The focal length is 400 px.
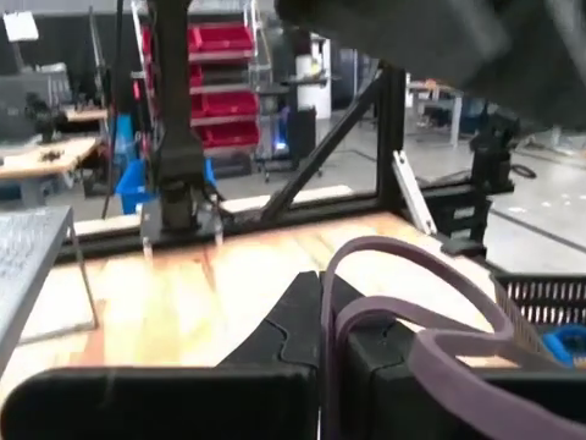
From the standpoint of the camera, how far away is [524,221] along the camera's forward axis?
111.21 inches

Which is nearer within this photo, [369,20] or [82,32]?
[369,20]

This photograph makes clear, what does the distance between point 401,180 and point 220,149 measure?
3063 millimetres

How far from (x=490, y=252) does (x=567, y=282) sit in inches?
88.13

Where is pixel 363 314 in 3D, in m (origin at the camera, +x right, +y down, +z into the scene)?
(0.014, 0.019, 0.078)

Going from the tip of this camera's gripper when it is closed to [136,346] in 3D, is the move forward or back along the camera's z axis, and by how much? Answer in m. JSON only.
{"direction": "forward", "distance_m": 0.278}

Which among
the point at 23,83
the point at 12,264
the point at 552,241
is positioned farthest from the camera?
the point at 552,241

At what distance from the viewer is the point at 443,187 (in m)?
0.77

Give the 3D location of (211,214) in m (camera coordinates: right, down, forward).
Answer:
(-0.134, -0.009, 0.649)

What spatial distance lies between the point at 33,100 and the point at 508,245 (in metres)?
2.89

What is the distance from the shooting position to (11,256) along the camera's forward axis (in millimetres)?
275

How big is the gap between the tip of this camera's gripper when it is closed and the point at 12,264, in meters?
0.25

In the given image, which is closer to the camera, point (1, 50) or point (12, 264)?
point (12, 264)

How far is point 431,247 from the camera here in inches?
22.31

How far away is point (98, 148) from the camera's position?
2.08m

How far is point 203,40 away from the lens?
3318 millimetres

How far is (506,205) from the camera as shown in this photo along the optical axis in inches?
123.00

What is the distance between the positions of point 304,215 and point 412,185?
0.597 ft

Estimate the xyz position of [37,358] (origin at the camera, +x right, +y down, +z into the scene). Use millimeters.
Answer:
(-250, 136, 376)

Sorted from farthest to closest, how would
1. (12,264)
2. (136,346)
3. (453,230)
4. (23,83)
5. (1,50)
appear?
(1,50)
(23,83)
(453,230)
(136,346)
(12,264)

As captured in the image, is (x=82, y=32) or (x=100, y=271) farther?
(x=82, y=32)

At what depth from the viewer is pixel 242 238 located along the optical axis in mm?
624

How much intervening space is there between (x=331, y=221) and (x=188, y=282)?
0.27m

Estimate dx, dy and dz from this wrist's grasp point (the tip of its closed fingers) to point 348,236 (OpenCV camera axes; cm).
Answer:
(7.8, 0.6, 50.6)

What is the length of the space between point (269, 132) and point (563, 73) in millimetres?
3598

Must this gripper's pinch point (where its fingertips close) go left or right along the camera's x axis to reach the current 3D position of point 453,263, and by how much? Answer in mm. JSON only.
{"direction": "right", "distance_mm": 202}

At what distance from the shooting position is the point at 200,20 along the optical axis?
334.7cm
